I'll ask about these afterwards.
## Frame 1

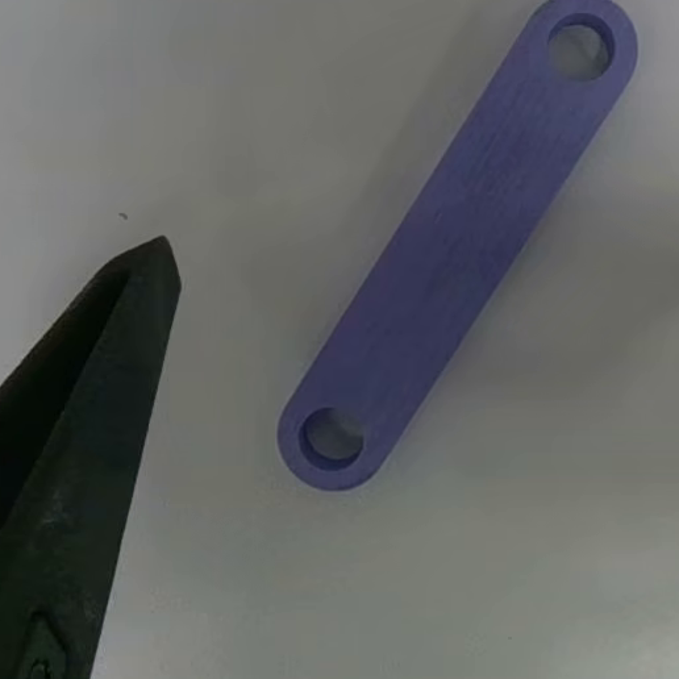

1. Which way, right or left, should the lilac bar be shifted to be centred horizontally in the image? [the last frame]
left
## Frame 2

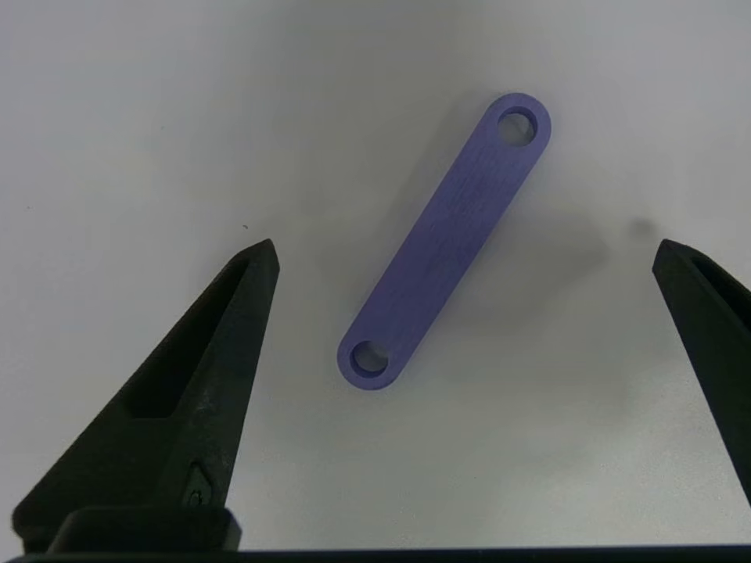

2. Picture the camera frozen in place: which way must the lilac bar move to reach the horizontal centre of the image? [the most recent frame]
left
